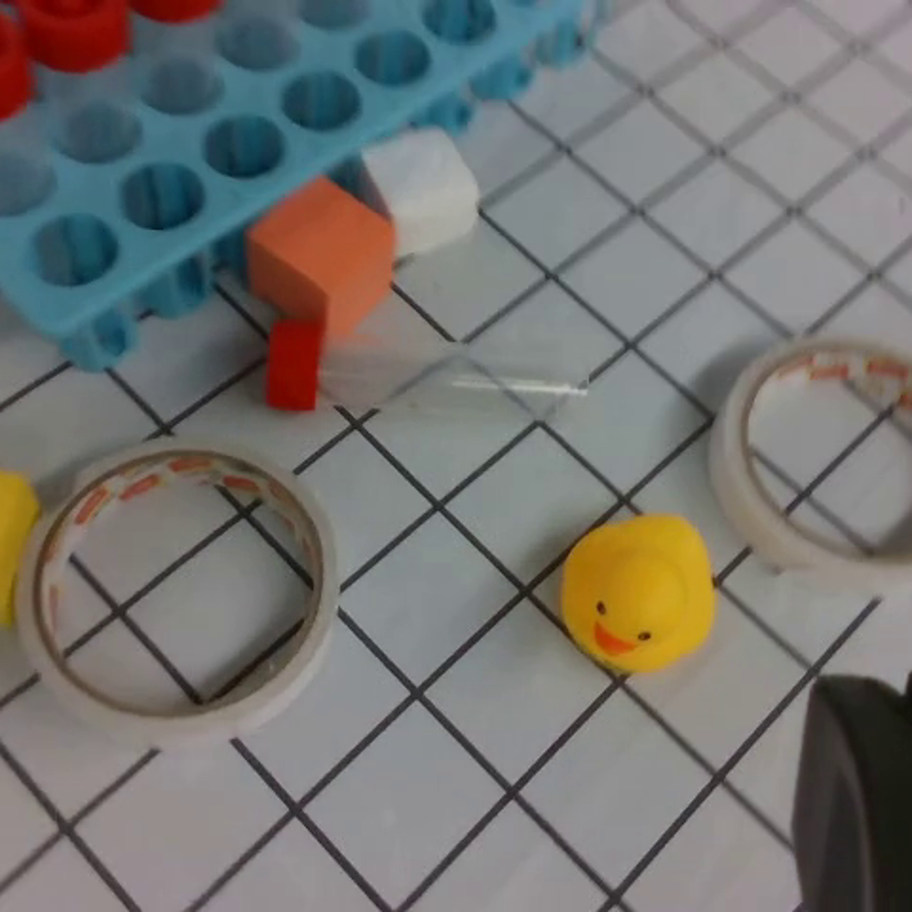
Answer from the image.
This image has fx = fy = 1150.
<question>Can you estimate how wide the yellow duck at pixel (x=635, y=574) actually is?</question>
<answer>For the yellow duck at pixel (x=635, y=574), the width is 5cm.</answer>
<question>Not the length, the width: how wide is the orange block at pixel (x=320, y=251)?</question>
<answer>The width of the orange block at pixel (x=320, y=251) is 5cm.</answer>
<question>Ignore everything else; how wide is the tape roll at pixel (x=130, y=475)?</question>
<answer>The real-world width of the tape roll at pixel (x=130, y=475) is close to 9cm.</answer>
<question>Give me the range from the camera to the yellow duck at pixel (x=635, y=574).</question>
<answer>The depth of the yellow duck at pixel (x=635, y=574) is 34cm.</answer>
